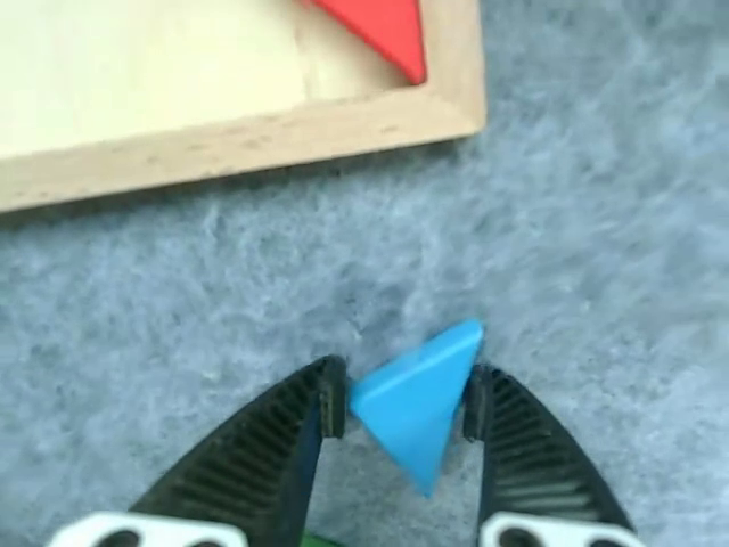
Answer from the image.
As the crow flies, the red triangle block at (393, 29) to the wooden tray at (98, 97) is 5.6 cm.
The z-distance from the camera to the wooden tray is 9.5 cm.
